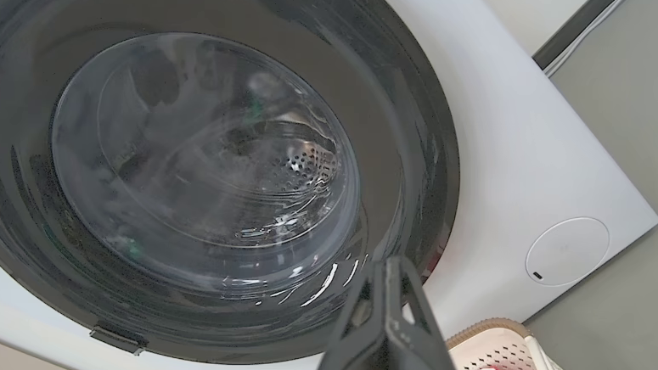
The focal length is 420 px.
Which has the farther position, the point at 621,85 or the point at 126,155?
the point at 621,85

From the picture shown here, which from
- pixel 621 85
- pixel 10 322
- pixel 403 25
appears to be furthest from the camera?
pixel 10 322

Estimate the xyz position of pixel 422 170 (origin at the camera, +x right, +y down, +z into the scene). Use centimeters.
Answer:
(8.9, -1.5, 39.5)

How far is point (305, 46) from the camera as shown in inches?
13.91

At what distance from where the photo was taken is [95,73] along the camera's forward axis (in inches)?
15.19

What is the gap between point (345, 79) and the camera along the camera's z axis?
14.32 inches

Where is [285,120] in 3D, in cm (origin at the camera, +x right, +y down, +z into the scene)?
(-4.0, -6.0, 41.5)

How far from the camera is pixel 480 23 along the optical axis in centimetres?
36.7

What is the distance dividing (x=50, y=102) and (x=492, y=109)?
395 millimetres

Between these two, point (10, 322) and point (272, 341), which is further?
point (10, 322)

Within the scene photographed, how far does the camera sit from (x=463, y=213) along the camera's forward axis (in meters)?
0.461

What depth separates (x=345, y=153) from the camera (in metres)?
0.413

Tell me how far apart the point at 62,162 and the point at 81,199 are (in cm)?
4.5

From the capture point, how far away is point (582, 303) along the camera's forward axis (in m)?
0.512

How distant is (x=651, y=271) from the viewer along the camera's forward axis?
0.462m

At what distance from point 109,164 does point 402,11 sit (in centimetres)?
32.4

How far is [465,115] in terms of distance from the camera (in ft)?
1.324

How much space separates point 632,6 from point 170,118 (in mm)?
912

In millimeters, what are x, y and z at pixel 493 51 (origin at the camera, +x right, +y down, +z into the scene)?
(149, -121, 376)

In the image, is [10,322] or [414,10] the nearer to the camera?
[414,10]

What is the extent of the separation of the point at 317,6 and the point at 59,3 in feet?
0.624

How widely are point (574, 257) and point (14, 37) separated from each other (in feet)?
1.969

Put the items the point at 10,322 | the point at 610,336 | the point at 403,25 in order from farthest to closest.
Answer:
the point at 10,322, the point at 610,336, the point at 403,25
